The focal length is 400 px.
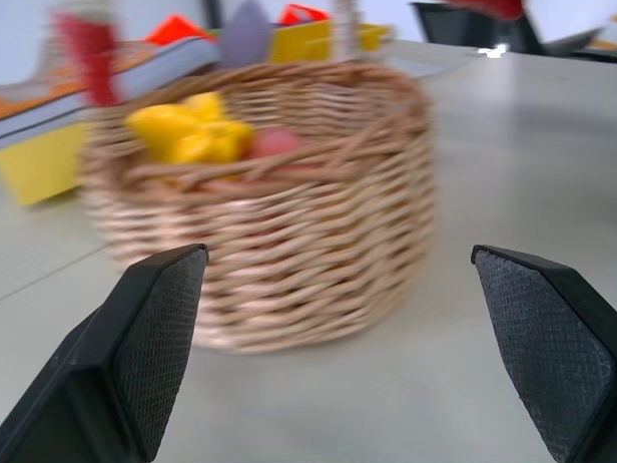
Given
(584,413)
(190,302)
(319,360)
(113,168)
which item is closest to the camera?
(584,413)

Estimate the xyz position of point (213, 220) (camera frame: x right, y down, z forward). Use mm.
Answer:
(-38, -4, 158)

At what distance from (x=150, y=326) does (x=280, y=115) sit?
0.886 feet

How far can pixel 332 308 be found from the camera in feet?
0.615

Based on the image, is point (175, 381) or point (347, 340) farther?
point (347, 340)

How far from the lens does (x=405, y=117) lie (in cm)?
18.1

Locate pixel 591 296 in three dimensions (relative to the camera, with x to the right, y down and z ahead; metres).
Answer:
(0.050, 0.011, 0.070)

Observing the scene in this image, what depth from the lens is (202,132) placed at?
203 mm

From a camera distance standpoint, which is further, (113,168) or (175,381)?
(113,168)

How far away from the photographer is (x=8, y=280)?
0.271m

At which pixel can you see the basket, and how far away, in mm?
(275, 208), 156 mm

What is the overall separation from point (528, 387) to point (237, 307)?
0.126 metres

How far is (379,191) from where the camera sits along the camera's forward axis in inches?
6.75

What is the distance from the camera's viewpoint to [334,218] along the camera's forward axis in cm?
16.5

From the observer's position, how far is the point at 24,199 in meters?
0.334

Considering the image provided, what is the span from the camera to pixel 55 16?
133mm

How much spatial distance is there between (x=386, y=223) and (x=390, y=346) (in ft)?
0.215

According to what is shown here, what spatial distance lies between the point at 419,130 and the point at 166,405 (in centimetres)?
16.0
